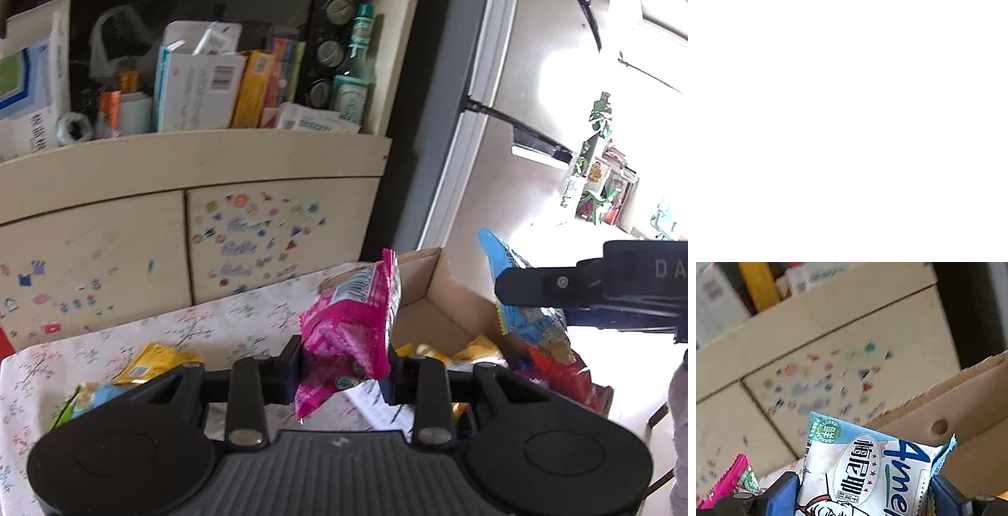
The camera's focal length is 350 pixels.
**What depth does the camera see the spot at (x=699, y=279) at in centimeters?**
34.3

**How far away from the viewer does the spot at (x=979, y=351) sit in centimeters?**
51.2

**In this picture, how far from the camera is the spot at (x=915, y=474) in centimeters?**
12.8

**How far is it from the spot at (x=757, y=285) over to the spot at (x=707, y=422) in centimeters?**
18.8

**From this vantage point, how far off is the spot at (x=707, y=422) in centimeters?**
43.5

**Which has more distance from the camera: the spot at (x=965, y=344) or the spot at (x=757, y=285)?**
spot at (x=965, y=344)

**Give me the range from the camera to the spot at (x=857, y=443). Report lengths in centimeters.**
13.9

